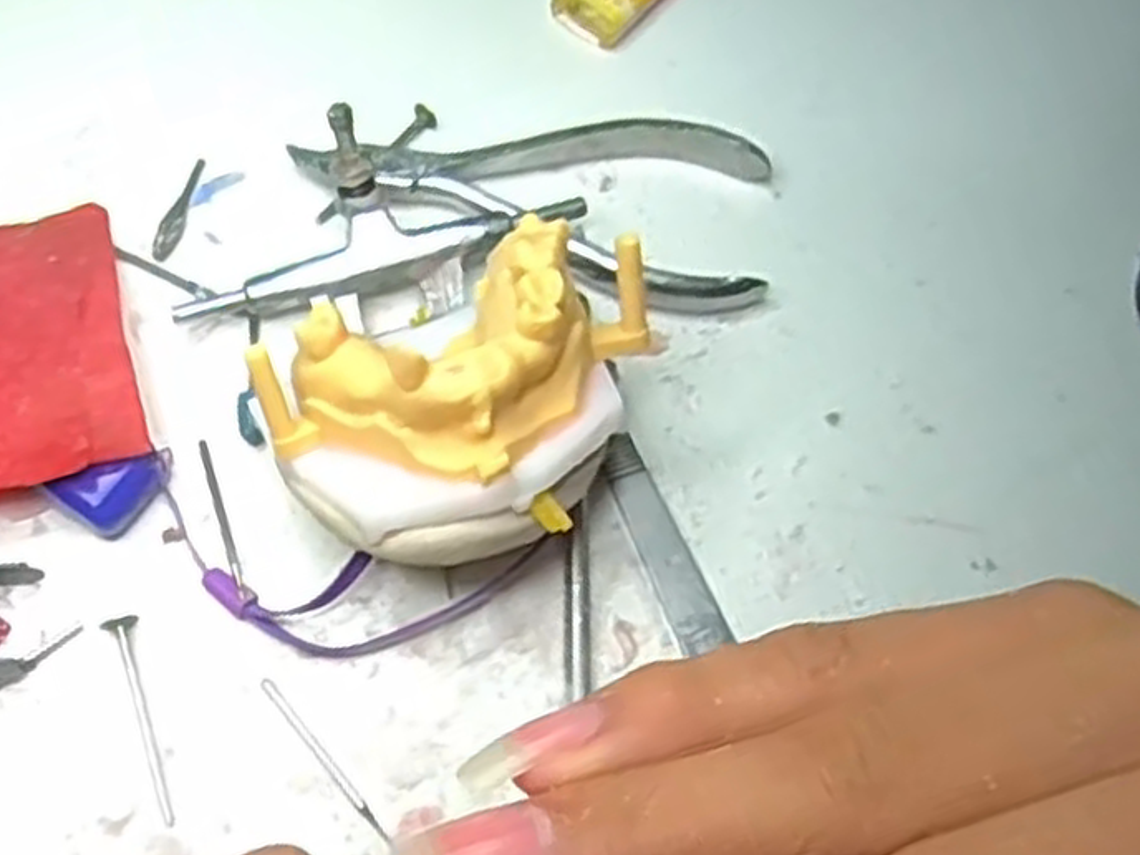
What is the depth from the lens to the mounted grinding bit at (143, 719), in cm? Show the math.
Opposite edges: (109, 619), (174, 827)
Real size across the view ≈ 4.7 cm
Apparent size = √((174 - 109)² + (827 - 619)²) = 218 px
Focal length ≈ 1150 px
Distance = focal length × real size / apparent size = 1150 × 4.7 / 218 = 24.8 cm
